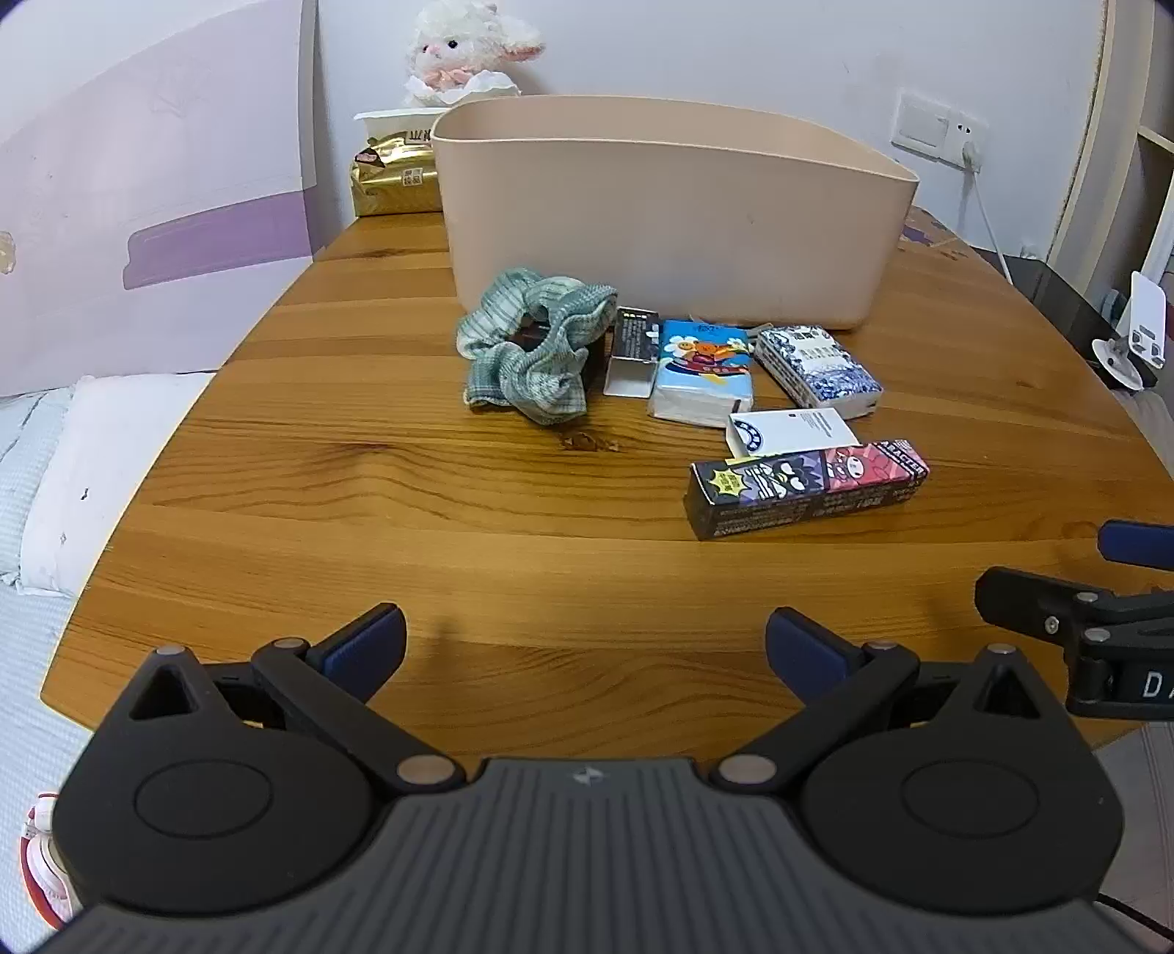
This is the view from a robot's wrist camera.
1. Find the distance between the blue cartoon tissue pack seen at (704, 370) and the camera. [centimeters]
26.0 cm.
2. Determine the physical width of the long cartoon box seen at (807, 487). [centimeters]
2.9 cm.
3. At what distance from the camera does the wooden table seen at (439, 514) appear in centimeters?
22.6 cm.
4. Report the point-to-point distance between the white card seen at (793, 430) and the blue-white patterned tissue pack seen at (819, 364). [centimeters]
5.4 cm.
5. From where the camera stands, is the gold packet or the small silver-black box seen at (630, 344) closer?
The small silver-black box.
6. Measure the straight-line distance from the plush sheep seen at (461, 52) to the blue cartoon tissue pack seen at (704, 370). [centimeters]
49.7 cm.
